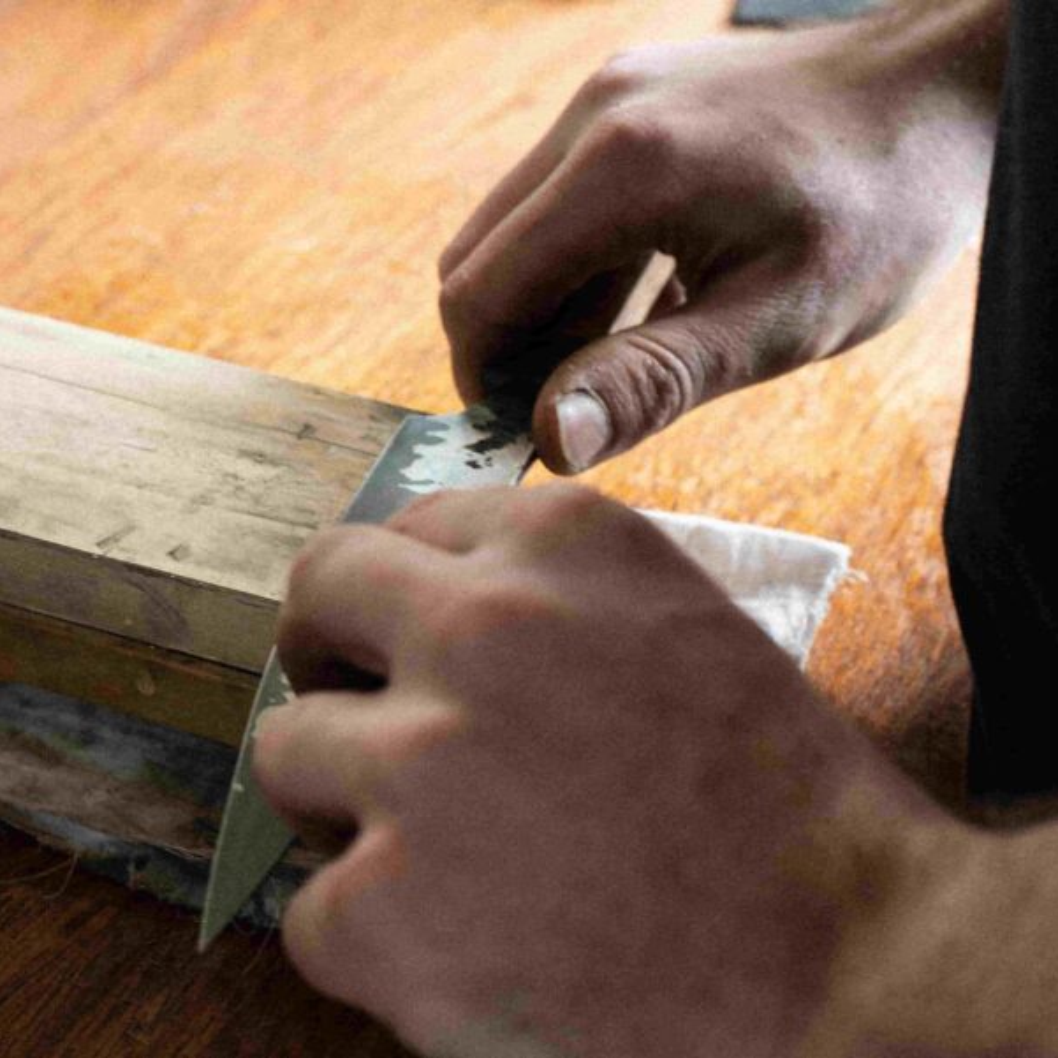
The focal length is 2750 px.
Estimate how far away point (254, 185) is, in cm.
91.8
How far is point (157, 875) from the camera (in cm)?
66.8
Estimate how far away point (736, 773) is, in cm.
49.9
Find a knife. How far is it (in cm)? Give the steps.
Position in the image: (382, 497)
Endpoints: (198, 947), (653, 254)
Span in the image = √((653 − 198)² + (947 − 254)²) = 829 px
Actual span ≈ 20.0 cm
Distance from the camera = focal length × actual span / span in the image = 2750 × 20.0 / 829 = 66.3 cm
